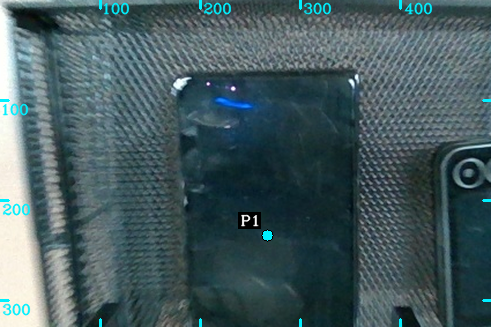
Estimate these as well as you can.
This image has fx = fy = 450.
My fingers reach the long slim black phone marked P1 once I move 0.1 centimeters to the right, 2.6 centimeters up and 1.7 centimeters forward.
